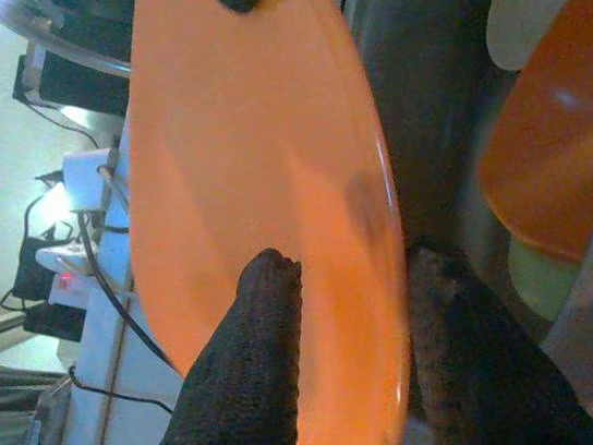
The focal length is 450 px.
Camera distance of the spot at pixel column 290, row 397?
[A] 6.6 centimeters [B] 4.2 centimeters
A
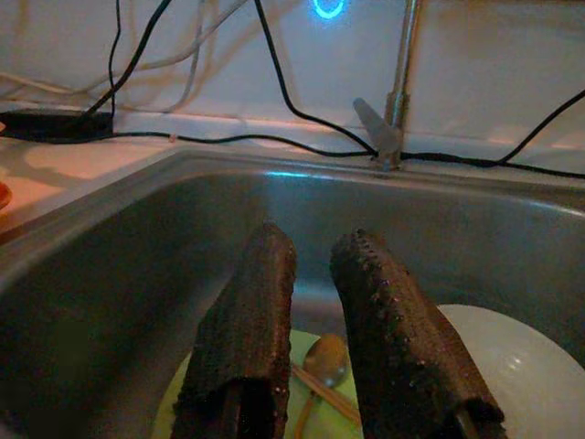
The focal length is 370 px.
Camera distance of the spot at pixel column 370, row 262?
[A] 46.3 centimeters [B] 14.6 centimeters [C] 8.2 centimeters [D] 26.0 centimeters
C
